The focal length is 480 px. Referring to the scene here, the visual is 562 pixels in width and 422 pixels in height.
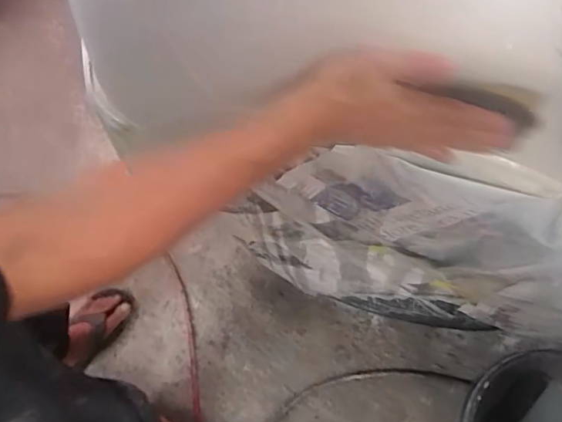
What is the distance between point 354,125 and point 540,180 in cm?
18.7

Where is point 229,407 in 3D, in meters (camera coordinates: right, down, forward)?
(-0.111, 0.441, 1.096)

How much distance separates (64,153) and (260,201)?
0.743 m

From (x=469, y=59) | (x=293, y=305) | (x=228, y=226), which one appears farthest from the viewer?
(x=293, y=305)

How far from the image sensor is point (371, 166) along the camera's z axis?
0.488 meters

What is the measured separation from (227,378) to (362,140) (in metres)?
0.869

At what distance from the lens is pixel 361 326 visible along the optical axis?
1.152 metres

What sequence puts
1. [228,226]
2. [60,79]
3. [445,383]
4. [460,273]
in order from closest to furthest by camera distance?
[460,273] < [228,226] < [445,383] < [60,79]

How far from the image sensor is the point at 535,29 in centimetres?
32.3

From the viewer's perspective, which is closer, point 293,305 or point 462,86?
point 462,86

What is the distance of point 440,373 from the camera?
1.084 m

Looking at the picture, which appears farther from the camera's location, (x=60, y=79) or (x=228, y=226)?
(x=60, y=79)

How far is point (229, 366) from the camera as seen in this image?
113.8 centimetres

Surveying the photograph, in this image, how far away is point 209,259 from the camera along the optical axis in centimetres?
124.7

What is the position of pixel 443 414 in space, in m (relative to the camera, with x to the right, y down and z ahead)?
(0.367, 0.458, 1.044)

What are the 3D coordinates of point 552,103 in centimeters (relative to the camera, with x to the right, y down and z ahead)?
(20.6, -8.1, 34.3)

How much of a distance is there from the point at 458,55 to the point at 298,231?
46.2cm

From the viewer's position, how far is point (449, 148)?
16.50 inches

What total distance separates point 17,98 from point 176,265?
1.936 feet

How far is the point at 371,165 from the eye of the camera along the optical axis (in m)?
0.487

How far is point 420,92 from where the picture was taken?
0.366 metres

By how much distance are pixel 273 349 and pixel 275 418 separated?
0.152m

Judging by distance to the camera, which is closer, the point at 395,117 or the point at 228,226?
the point at 395,117
